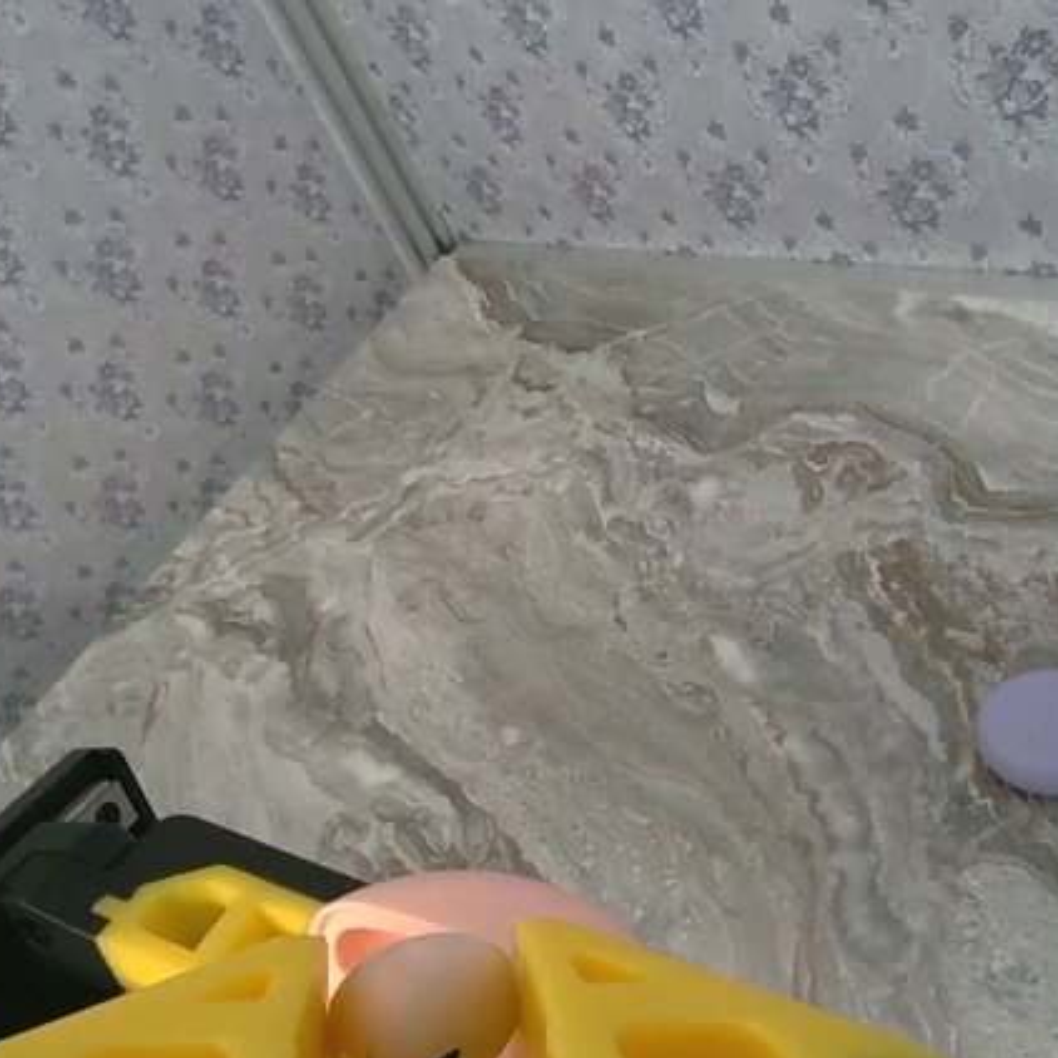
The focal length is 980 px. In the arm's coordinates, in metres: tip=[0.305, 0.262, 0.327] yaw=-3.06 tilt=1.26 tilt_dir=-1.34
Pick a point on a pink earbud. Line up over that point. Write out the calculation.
Pink earbud: at (417, 1016)
Going straight down, the gripper lands at: (420, 973)
Error right in the picture ~ 0.003 m
Error up in the picture ~ -0.006 m
Picture right, in the arm's axes = (cos(yaw), sin(yaw)) = (cos(-3.06), sin(-3.06)) = (-0.997, -0.082)
Picture up, in the arm's axes = (-sin(yaw), cos(yaw)) = (0.082, -0.997)
Move = error right * picture right + error up * picture up = 0.003 * (-0.997, -0.082) + (-0.006) * (0.082, -0.997) = (-0.003, 0.006) m
Goal = tip + move = (0.305, 0.262) + (-0.003, 0.006) = (0.302, 0.268) m
Length of the move = sqrt((-0.003)**2 + 0.006**2) = 0.007 m
Lined up already (within 0.02 m)? 0.007 < 0.02, so yes
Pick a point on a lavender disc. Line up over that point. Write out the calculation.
Lavender disc: at (1056, 730)
Going straight down, the gripper lands at: (420, 973)
Error right in the picture ~ 0.125 m
Error up in the picture ~ 0.174 m
Picture right, in the arm's axes = (cos(yaw), sin(yaw)) = (cos(-3.06), sin(-3.06)) = (-0.997, -0.082)
Picture up, in the arm's axes = (-sin(yaw), cos(yaw)) = (0.082, -0.997)
Move = error right * picture right + error up * picture up = 0.125 * (-0.997, -0.082) + 0.174 * (0.082, -0.997) = (-0.110, -0.184) m
Goal = tip + move = (0.305, 0.262) + (-0.110, -0.184) = (0.195, 0.078) m
Length of the move = sqrt((-0.110)**2 + (-0.184)**2) = 0.214 m
Lined up already (within 0.02 m)? 0.214 >= 0.02, so no
